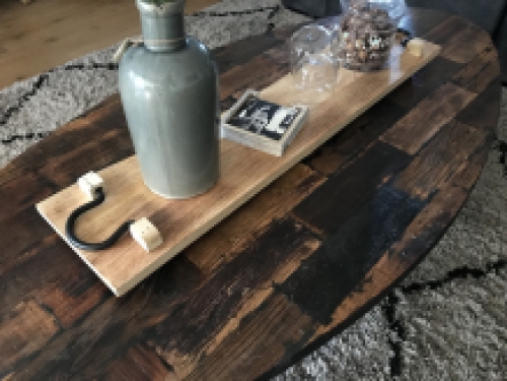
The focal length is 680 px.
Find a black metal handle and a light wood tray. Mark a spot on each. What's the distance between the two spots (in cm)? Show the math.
Black metal handle: pixel (81, 211), depth ≈ 91.2 cm
Light wood tray: pixel (231, 179), depth ≈ 97.3 cm
Offset in the image plane ≈ 20.5 cm
Depth offset = 97.3 - 91.2 = 6.1 cm
Straight-line distance = √(offset in the image plane² + depth offset²) = √(20.5² + 6.1²) = 21.4 cm
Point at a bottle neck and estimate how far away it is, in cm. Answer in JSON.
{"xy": [163, 32], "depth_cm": 81.2}
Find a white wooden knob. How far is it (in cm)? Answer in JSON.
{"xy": [146, 234], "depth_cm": 86.7}
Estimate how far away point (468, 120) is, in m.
1.12
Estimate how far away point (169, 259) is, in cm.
88.7
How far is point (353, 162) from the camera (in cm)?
103.8
